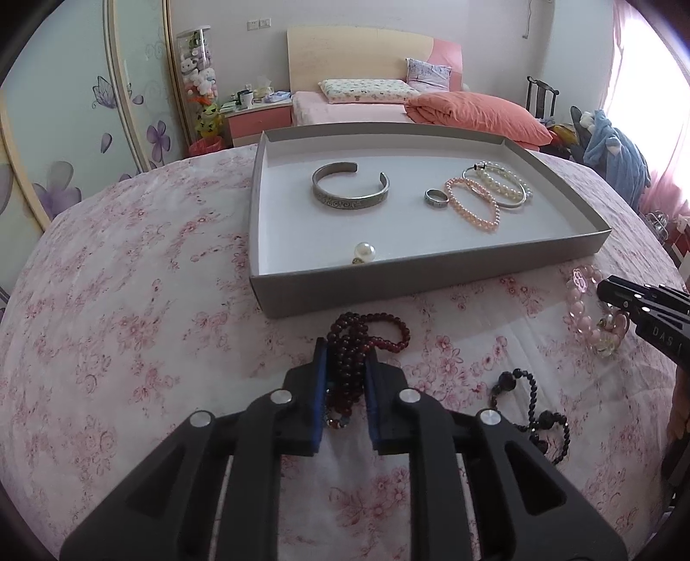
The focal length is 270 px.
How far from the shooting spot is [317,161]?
0.250 m

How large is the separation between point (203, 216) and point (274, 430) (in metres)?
0.193

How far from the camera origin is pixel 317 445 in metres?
0.064

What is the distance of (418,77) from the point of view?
1.562m

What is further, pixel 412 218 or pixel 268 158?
pixel 268 158

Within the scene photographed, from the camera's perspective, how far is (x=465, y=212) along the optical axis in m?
0.197

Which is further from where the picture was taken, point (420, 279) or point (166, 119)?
point (166, 119)

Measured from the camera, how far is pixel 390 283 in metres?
0.134

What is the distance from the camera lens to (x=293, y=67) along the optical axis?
1440 mm

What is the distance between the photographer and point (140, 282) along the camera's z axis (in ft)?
0.503

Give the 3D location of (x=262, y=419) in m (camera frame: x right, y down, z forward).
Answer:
(-0.023, 0.039, 0.066)

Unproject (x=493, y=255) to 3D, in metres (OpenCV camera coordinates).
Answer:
(0.086, -0.015, 0.134)

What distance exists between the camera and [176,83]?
1240mm

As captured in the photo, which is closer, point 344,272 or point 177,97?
point 344,272

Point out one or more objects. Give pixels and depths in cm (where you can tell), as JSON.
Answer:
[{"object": "black beaded bracelet", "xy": [531, 410]}, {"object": "silver cuff", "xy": [349, 188], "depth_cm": 21.8}, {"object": "shallow grey cardboard tray", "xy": [388, 289], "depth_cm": 13.8}, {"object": "ring", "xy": [432, 197]}, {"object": "dark red beaded bracelet", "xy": [362, 345]}, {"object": "pink floral cloth", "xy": [130, 302], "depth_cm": 14.2}]

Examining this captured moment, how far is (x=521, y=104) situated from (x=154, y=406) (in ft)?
11.398

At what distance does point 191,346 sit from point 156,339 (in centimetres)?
2.7

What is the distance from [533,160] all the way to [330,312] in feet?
1.058
